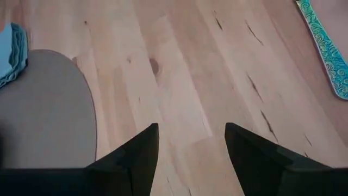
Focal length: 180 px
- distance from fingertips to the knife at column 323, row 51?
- I'd put it at 164 millimetres.
